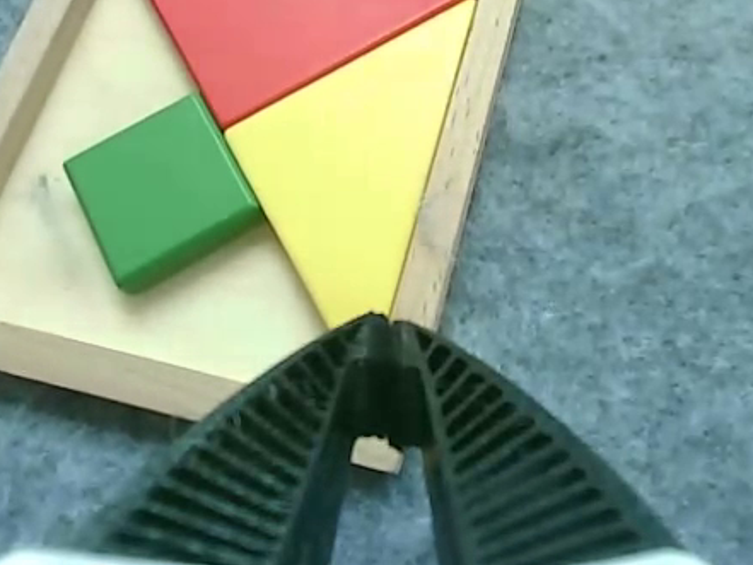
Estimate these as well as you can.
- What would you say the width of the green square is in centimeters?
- roughly 3.4 cm
